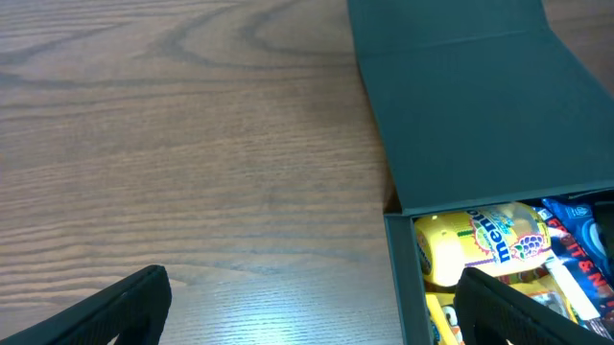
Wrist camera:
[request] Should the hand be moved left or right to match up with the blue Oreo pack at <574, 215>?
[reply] Right.
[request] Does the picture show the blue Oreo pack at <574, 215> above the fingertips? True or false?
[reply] True.
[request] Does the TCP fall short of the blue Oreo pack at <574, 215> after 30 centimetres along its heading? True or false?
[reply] False.
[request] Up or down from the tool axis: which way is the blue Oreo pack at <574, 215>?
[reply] Down.
